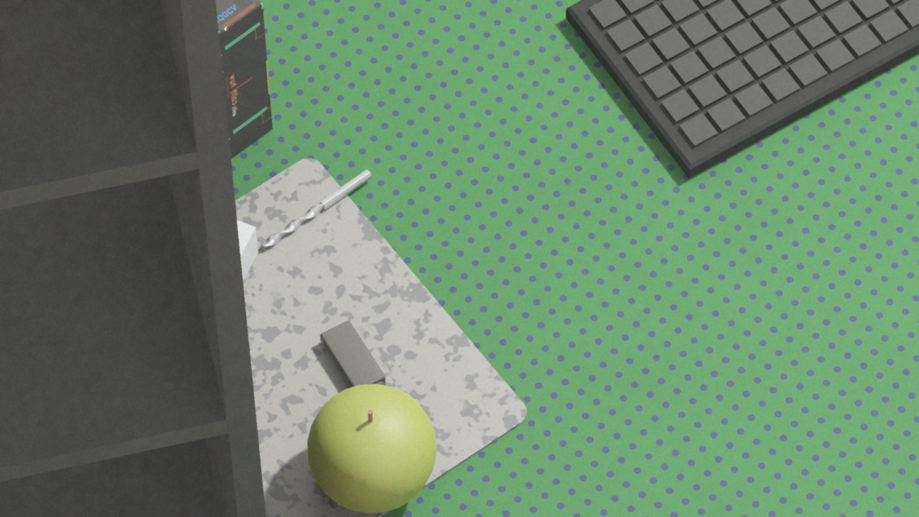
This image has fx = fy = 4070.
[request] Distance from camera to the spot at pixel (497, 311) minus distance to the spot at pixel (100, 352): what is it? Measure in m. Answer in JSON.
[reply] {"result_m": 0.31}
[request] From the plug at (352, 356), how far is the spot at pixel (59, 455)? Measure in m. Answer in JSON.
[reply] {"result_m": 0.34}
[request] Check whether the distance from the camera to the spot at pixel (59, 455) exceeds 1 metre. Answer in JSON.
[reply] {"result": true}
[request] Can you measure the spot at pixel (797, 80) to the spot at pixel (588, 132)? Measure in m. Answer in JSON.
[reply] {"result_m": 0.12}
